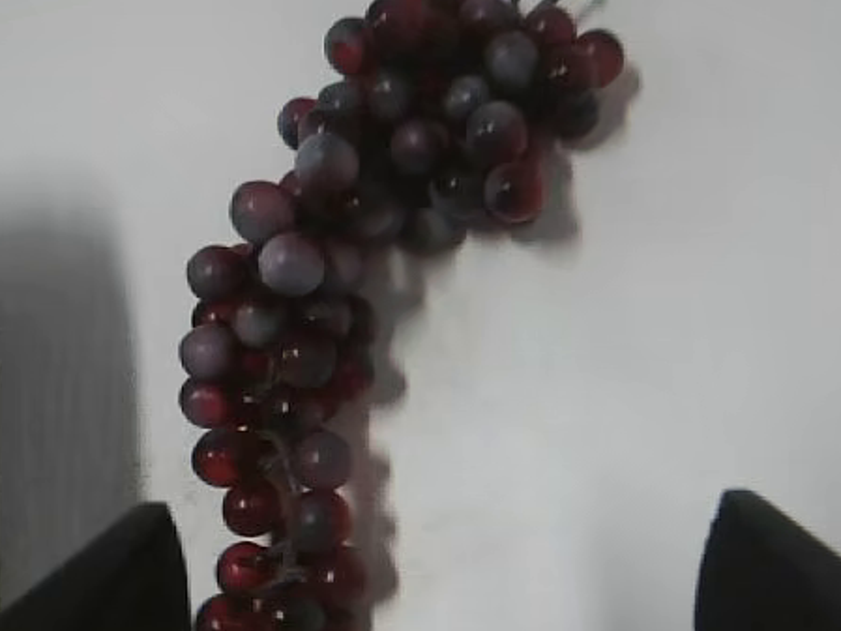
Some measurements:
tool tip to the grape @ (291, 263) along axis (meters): 0.135
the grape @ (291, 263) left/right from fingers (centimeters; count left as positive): 3.8
